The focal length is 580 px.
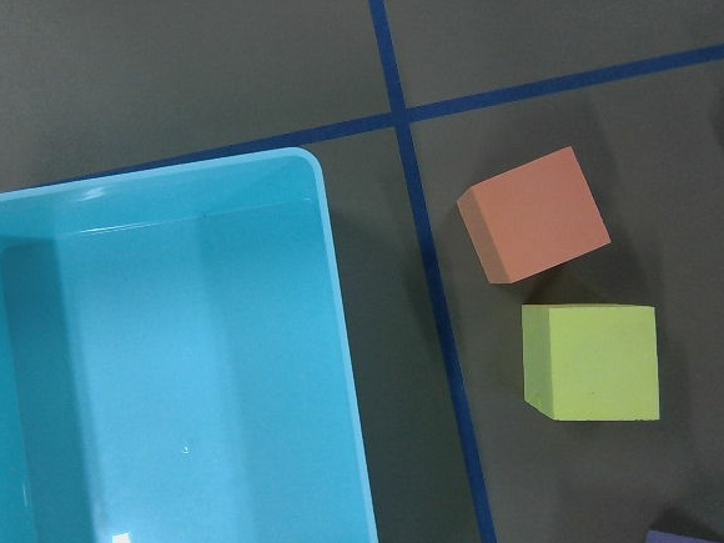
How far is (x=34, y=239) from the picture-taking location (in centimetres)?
38.7

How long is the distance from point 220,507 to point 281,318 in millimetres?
133

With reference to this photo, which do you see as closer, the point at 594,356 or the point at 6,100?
the point at 594,356

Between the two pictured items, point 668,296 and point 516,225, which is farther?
point 668,296

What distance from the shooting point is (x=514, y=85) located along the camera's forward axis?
39.6cm

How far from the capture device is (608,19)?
0.40 m

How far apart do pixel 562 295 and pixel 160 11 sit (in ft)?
1.11

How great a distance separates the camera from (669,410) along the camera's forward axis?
0.39m

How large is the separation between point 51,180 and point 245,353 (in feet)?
0.59

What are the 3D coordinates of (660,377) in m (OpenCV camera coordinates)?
(0.200, 0.071, 0.392)

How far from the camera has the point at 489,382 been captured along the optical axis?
393 millimetres

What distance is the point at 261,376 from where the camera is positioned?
0.39 m

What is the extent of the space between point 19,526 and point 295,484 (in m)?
0.18

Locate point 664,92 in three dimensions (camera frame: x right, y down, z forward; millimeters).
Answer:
(206, -122, 395)

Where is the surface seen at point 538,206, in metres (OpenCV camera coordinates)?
(0.102, -0.038, 0.338)

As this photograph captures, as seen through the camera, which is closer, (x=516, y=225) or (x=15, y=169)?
(x=516, y=225)

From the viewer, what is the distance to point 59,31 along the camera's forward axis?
0.40 m

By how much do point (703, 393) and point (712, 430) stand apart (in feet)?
0.08

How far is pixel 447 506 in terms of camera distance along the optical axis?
39.2 centimetres

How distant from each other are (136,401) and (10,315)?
0.11 metres

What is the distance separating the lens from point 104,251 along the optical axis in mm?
395
